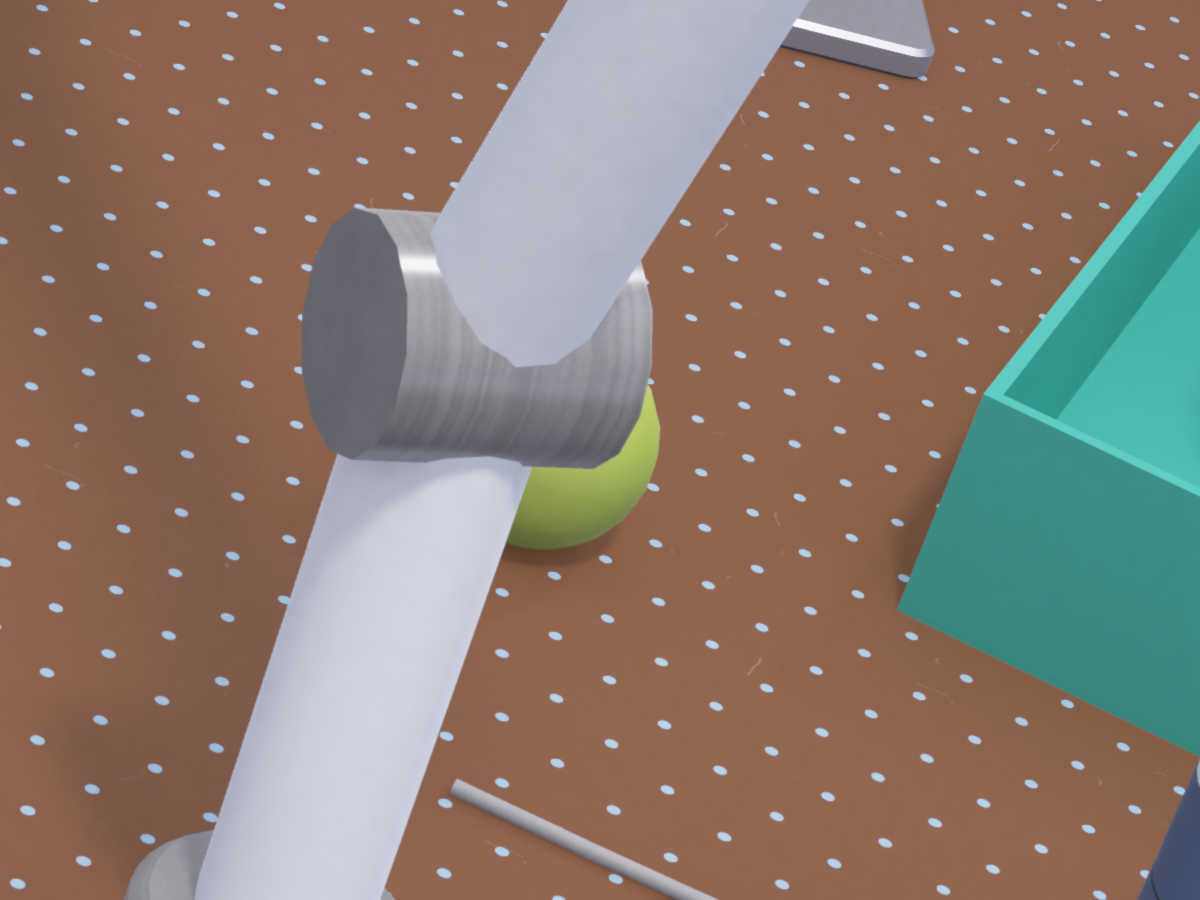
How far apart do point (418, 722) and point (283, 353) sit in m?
0.348

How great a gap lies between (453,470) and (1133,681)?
387 millimetres

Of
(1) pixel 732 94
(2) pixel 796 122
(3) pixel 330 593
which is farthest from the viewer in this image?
(2) pixel 796 122

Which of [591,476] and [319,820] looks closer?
[319,820]

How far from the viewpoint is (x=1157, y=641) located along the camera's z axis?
1422 mm

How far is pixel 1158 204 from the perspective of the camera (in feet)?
5.131

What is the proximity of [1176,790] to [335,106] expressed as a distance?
37.2cm

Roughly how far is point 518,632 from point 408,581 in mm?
272

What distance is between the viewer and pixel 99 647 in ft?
4.304

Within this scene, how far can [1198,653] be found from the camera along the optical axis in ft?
4.655

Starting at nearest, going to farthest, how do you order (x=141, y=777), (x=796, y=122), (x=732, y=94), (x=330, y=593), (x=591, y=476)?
(x=732, y=94), (x=330, y=593), (x=141, y=777), (x=591, y=476), (x=796, y=122)

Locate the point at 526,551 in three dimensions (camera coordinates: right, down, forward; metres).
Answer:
(-0.021, 0.028, 1.415)

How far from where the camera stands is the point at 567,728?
1.346 metres

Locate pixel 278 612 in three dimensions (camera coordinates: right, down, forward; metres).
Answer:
(-0.086, 0.043, 1.351)

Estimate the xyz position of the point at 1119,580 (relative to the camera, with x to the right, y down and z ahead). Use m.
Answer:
(0.146, 0.037, 1.419)

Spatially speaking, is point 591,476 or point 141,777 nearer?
point 141,777

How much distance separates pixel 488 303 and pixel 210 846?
0.575ft

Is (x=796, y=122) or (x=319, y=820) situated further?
(x=796, y=122)

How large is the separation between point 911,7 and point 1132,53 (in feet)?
0.328

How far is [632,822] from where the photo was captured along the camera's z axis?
4.324 ft

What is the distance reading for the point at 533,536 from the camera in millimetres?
1394

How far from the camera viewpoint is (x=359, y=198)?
1559 mm

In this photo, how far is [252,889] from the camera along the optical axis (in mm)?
1154
